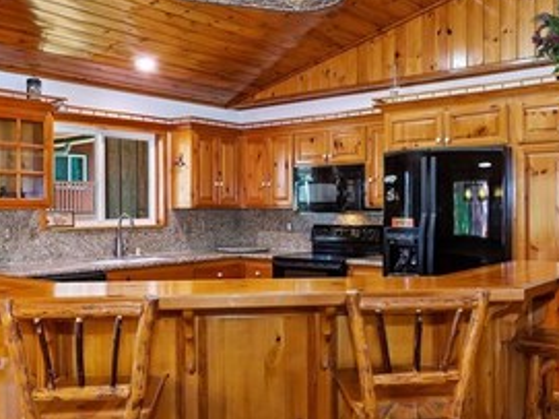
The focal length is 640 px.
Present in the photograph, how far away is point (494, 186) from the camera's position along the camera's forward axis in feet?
14.3

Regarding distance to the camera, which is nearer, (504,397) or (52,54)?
(504,397)

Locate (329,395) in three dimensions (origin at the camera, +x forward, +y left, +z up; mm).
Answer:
(2437, -190, -707)

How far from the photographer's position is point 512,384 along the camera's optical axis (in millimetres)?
2955

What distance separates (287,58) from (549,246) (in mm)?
2815

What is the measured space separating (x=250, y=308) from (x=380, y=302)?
0.53 m

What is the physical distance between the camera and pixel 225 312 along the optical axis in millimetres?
2387

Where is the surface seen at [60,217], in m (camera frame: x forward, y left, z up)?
(5.33, 1.80, -0.07)

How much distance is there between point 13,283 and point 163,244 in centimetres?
330

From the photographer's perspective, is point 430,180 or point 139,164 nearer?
point 430,180

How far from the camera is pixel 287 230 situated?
6427 mm

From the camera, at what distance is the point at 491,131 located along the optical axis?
442 cm

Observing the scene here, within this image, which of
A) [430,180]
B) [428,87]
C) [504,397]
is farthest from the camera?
[428,87]

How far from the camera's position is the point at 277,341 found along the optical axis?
2423 millimetres

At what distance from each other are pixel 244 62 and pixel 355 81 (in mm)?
999

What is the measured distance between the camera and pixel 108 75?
17.7 ft

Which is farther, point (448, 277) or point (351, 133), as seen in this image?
point (351, 133)

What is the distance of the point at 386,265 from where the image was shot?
15.6 ft

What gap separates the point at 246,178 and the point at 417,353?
4302 mm

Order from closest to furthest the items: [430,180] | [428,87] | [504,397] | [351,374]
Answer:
1. [351,374]
2. [504,397]
3. [430,180]
4. [428,87]

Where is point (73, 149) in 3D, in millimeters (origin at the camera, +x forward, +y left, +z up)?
(5940, 1887, 547)

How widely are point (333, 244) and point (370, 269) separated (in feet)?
2.07

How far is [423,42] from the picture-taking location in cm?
531
